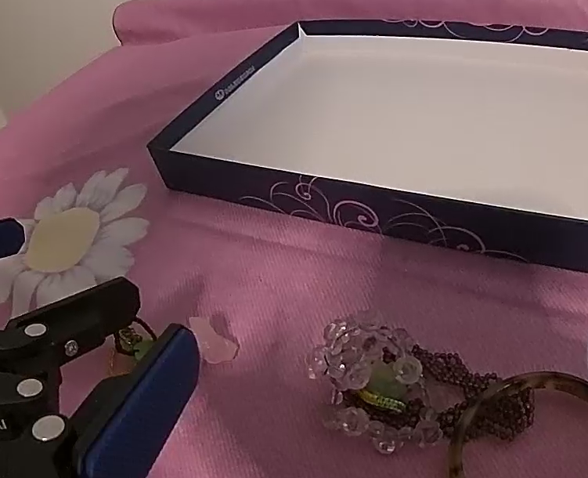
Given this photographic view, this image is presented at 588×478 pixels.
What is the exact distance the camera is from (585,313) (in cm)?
16.4

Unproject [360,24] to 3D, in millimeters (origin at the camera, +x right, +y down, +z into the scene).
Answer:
(48, -169, 351)

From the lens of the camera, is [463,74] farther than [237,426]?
Yes

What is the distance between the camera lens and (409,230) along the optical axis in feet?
0.697

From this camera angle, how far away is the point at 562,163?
0.730 feet

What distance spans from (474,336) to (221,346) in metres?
0.106

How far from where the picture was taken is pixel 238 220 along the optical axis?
0.261 metres

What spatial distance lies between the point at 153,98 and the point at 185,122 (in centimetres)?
12.3

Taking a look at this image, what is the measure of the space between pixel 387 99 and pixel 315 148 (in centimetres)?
6.5

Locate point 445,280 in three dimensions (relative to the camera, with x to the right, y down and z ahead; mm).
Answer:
(64, 18, 198)

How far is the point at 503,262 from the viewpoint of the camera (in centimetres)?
19.4

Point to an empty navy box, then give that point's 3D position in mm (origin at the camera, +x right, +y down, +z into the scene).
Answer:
[436,219], at (61, -8, 198)

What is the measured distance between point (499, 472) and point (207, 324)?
13.7cm

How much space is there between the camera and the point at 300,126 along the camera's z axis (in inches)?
12.07

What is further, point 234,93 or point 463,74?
point 234,93

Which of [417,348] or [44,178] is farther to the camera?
[44,178]

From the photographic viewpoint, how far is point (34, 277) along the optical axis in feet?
0.886

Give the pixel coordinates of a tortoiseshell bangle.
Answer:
(542, 459)

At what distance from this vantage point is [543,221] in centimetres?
16.8
